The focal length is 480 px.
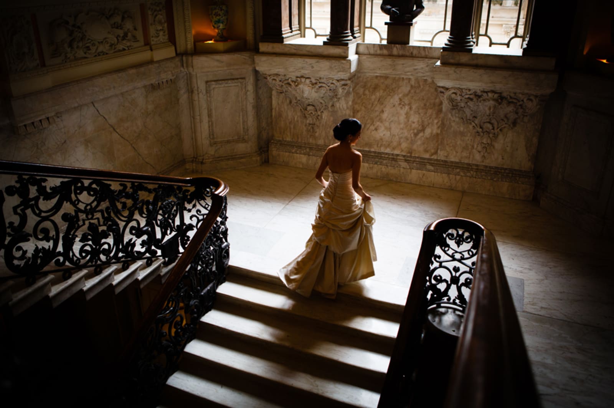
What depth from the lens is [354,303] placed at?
4.64 metres

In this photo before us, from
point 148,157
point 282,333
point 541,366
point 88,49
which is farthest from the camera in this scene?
point 148,157

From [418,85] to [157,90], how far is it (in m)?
3.59

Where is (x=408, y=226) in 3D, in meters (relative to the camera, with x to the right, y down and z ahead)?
(1.24, 0.27, 5.88)

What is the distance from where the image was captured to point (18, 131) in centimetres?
464

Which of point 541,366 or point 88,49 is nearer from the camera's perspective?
point 541,366

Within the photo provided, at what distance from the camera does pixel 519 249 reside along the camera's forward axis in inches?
211

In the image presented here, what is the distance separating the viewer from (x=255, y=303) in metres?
4.73

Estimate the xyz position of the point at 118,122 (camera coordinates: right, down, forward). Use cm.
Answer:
(-235, -102, 597)

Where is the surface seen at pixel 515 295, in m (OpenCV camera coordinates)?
(1.98, 0.87, 4.58)

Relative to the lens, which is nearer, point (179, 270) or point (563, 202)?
point (179, 270)

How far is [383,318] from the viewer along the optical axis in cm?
450

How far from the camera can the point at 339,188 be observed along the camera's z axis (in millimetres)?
4402

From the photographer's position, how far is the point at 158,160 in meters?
6.82

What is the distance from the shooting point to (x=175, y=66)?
6.73 meters

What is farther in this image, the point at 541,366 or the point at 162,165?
the point at 162,165

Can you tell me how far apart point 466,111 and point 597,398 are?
3938 millimetres

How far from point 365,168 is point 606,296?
3.67 m

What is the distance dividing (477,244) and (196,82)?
5022 millimetres

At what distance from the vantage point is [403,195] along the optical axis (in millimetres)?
6715

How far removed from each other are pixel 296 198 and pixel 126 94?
2.56 metres

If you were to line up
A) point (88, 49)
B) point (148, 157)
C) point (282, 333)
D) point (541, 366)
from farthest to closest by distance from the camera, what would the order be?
point (148, 157) > point (88, 49) > point (282, 333) > point (541, 366)

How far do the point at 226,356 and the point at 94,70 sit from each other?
3577 millimetres
